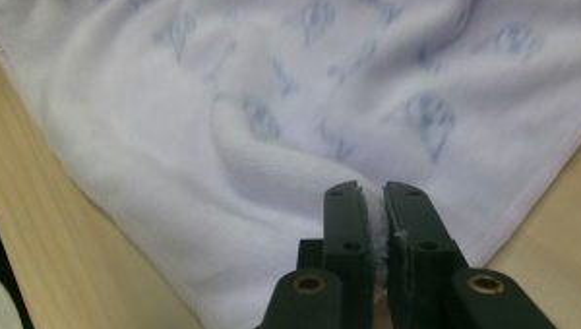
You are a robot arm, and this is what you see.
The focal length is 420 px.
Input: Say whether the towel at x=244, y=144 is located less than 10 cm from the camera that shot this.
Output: No.
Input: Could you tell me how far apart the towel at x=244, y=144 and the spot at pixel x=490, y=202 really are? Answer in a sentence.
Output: They're about 9.1 cm apart.
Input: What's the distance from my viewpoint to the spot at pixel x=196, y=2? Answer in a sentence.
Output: The camera is 23.9 cm from the spot at pixel x=196, y=2.
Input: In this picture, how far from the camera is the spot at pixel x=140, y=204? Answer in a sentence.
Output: The camera is 17.1 cm from the spot at pixel x=140, y=204.
